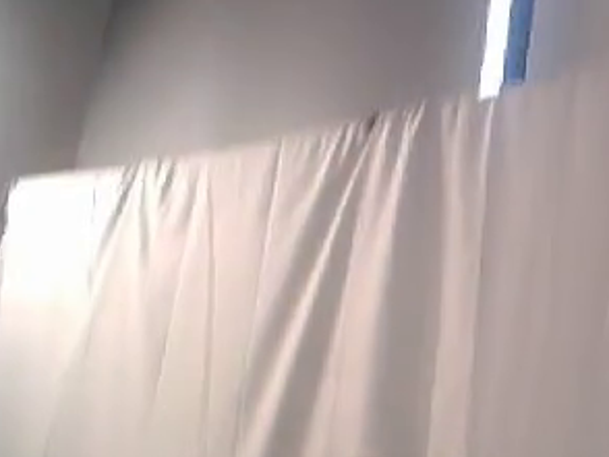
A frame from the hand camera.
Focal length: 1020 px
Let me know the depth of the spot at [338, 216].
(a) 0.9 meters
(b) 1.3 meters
b

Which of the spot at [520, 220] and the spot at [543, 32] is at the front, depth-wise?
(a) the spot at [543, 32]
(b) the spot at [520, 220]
b

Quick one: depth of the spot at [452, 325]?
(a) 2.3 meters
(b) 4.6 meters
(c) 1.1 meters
c

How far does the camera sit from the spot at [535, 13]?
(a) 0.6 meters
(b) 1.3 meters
b

